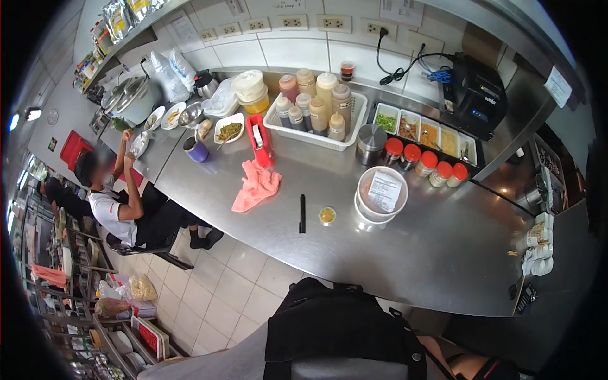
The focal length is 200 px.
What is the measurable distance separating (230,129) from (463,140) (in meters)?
1.01

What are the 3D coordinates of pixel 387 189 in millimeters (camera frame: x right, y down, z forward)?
(215, 6, 472)

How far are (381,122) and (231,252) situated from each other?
148.2cm

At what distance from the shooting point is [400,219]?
0.63 meters

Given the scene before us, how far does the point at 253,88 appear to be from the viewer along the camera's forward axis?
714mm

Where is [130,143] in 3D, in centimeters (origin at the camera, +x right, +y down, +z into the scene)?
(-120.0, -30.1, 90.7)

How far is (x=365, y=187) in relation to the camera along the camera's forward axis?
0.49 meters

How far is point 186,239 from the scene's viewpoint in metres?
1.58

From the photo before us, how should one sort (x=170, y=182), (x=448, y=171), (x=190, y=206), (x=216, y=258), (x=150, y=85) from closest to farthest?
(x=448, y=171), (x=190, y=206), (x=170, y=182), (x=150, y=85), (x=216, y=258)

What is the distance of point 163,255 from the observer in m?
1.14

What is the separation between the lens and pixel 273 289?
4.257 feet

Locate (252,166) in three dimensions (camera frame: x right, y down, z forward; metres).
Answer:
(-0.196, -0.081, 0.723)

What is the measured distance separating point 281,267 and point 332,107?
1191 mm

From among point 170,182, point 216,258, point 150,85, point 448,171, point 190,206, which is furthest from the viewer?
point 216,258

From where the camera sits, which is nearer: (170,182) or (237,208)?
(237,208)

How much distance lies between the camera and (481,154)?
524 millimetres

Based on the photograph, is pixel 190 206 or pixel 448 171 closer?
pixel 448 171

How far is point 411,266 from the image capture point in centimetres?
55.6

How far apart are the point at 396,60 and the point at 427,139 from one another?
320mm

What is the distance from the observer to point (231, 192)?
0.71m

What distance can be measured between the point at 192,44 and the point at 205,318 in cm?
208.1

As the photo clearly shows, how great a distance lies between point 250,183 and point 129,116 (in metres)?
1.34

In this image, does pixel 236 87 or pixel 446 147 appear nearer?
pixel 446 147
